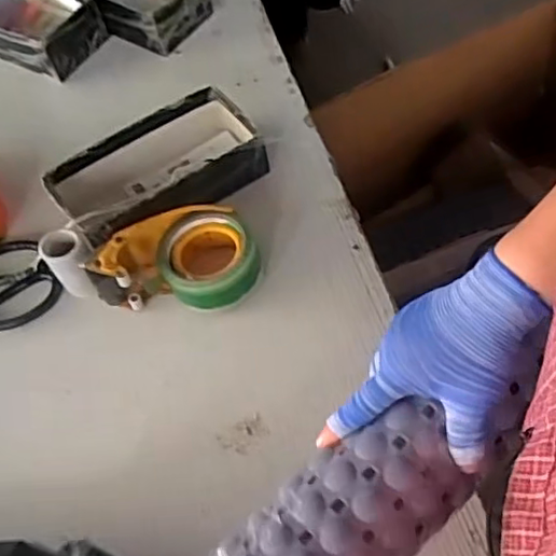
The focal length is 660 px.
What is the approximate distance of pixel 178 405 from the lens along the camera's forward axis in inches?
24.64

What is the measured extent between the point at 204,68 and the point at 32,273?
36.5 centimetres

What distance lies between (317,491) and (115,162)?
1.590ft

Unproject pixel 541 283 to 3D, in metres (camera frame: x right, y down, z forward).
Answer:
(0.164, 0.003, 0.401)

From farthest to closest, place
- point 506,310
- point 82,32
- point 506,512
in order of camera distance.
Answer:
point 82,32 > point 506,310 > point 506,512

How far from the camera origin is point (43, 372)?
2.201 feet

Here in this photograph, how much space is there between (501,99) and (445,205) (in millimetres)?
277

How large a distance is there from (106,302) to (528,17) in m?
1.134

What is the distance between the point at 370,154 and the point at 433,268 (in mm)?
280

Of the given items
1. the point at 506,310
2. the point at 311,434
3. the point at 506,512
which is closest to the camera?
the point at 506,512

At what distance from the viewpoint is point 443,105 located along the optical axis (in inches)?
55.37

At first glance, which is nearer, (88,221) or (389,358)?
(389,358)

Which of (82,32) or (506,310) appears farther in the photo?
(82,32)

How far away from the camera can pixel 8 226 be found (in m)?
0.779

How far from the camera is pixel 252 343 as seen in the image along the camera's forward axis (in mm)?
651

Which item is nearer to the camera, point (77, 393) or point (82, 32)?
point (77, 393)

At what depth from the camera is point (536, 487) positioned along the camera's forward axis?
0.920ft

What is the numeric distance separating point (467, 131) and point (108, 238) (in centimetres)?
100.9

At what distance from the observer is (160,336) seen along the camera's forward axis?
2.219 feet

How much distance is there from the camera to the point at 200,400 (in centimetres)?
62.3

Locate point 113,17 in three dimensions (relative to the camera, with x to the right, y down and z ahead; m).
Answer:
(-0.208, -0.332, 0.953)

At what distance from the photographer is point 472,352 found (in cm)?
41.8

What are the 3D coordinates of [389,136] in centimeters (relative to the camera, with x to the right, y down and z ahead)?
(23.4, -28.8, 140.7)
